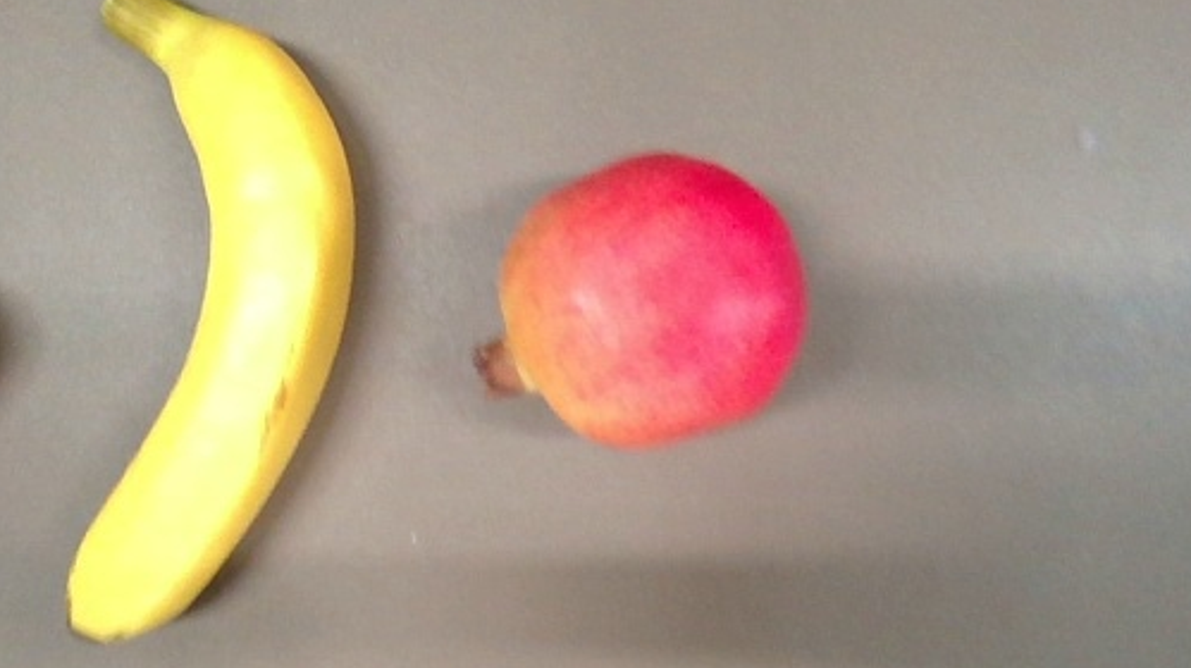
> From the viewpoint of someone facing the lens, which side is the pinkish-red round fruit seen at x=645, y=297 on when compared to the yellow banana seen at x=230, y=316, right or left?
left
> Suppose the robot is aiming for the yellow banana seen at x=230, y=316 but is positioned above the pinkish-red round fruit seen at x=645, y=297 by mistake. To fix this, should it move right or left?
left
